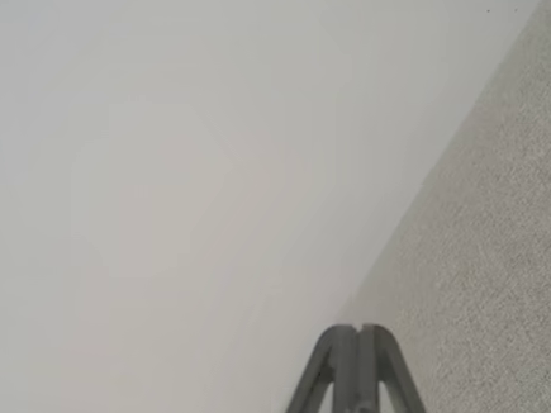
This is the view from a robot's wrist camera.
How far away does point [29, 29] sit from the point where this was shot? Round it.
60 centimetres
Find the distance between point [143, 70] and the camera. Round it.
62 centimetres
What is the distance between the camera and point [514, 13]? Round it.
58 centimetres
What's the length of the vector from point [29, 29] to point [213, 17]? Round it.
17 centimetres
